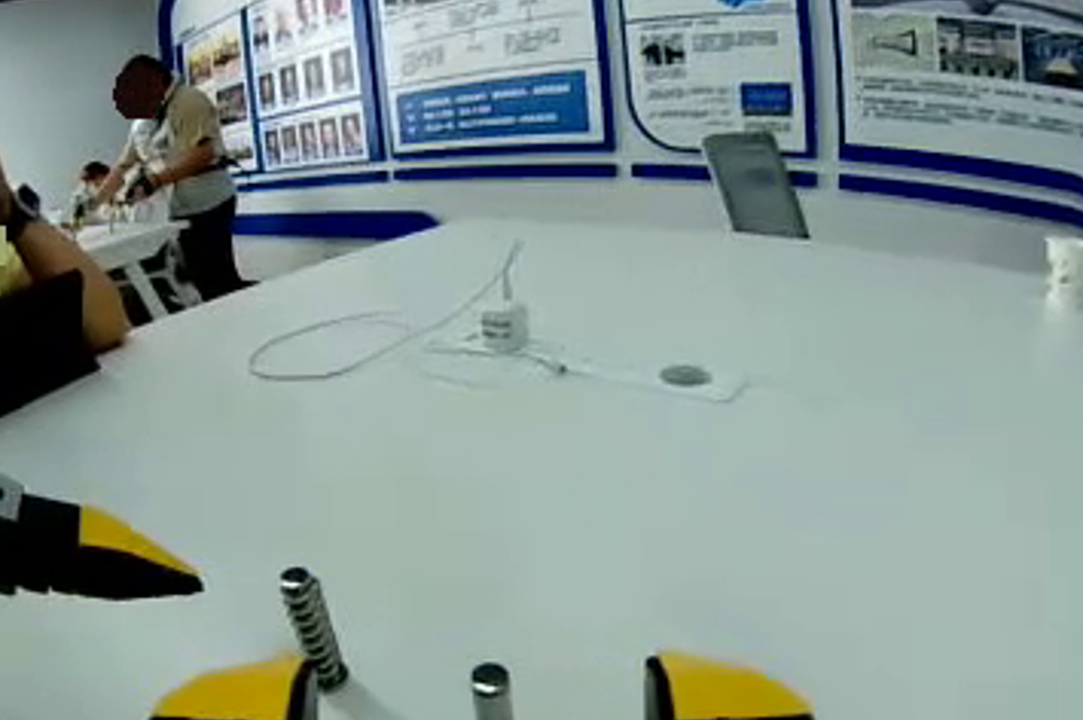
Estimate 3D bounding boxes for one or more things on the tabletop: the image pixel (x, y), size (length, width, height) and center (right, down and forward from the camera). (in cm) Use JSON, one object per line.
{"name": "metal spring", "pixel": [300, 593], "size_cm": [1.6, 0.7, 5.6], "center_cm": [-8.4, 10.7, 21.9]}

